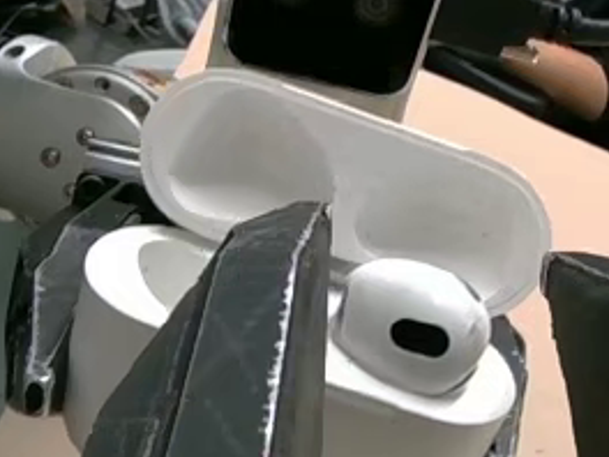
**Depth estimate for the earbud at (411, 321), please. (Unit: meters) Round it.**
In camera coordinates, the earbud at (411, 321) has a depth of 0.11 m.

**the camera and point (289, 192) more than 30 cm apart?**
nope

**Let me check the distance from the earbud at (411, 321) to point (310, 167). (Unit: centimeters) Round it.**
The direct distance between the earbud at (411, 321) and point (310, 167) works out to 3 cm.

